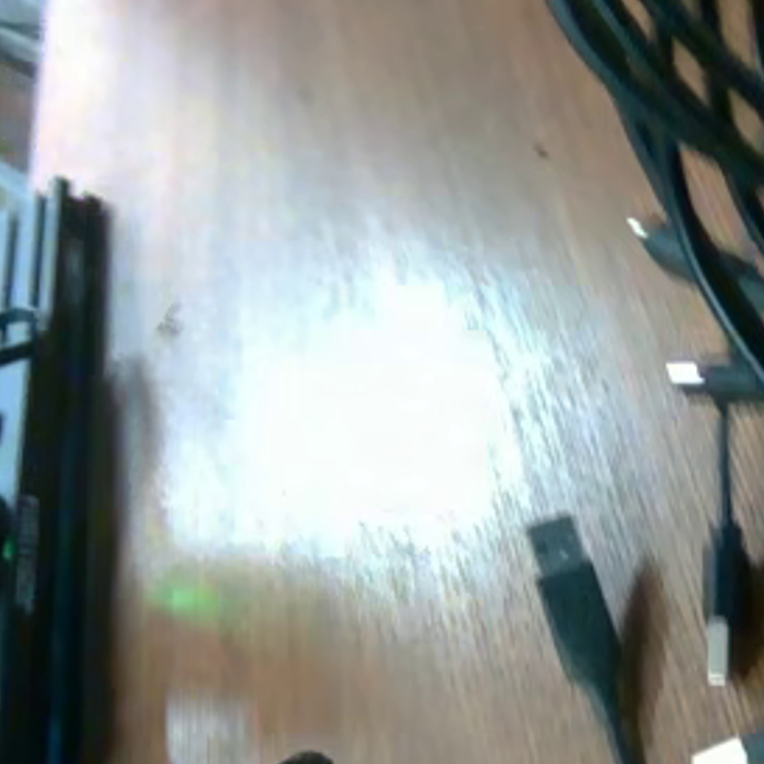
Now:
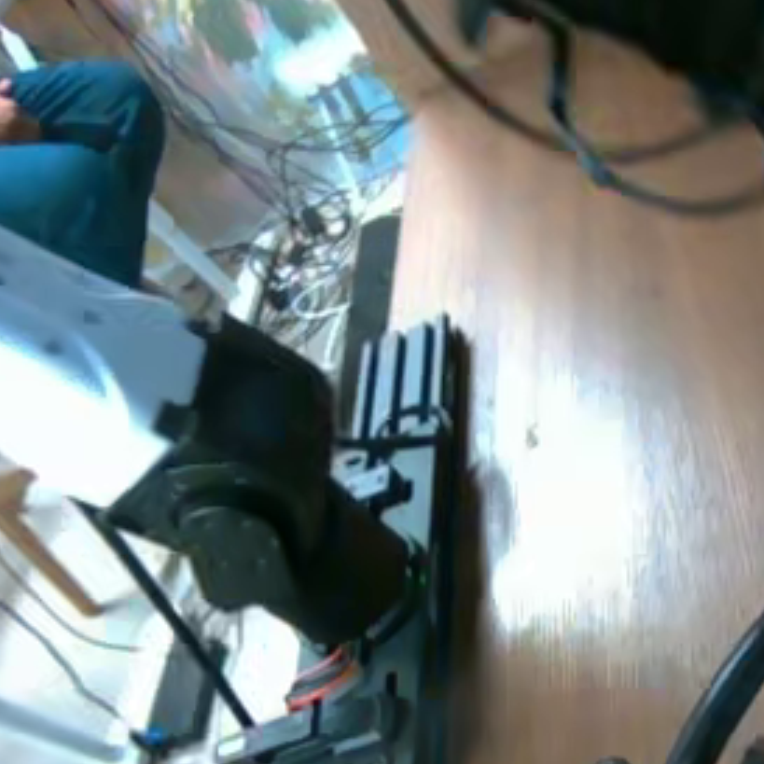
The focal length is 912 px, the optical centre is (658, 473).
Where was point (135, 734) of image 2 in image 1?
hidden
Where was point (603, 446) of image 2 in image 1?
[248, 313]
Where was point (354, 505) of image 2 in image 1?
out of view
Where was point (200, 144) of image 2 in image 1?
out of view
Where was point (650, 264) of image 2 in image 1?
[302, 53]
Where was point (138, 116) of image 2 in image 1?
out of view
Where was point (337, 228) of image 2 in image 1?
hidden
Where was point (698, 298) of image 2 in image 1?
[354, 82]
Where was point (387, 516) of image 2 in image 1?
out of view
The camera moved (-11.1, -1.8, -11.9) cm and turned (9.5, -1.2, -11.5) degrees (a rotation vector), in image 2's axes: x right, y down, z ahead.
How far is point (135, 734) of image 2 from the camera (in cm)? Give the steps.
Match in image 1: hidden, so can't triangulate
Depth by eye ≈ 163.1 cm
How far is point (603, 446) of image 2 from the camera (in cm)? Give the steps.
Match in image 1: (248, 313)
Lens distortion: small
Without the rotation = (248, 313) rotated by (-9.5, 1.2, 11.5) degrees = (303, 392)
Disparity in x = 303 - 603 = -300 px
Pixels from centre = 303 - 658 = -355 px
Depth = (focal length × move right - pixels from centre × move ahead) / disparity = (912 × (-11.1) - (-355) × (-11.9)) / (-300) = (-10123.2 - 4224.5) / (-300) = -14347.7 / (-300) = 47.8 cm
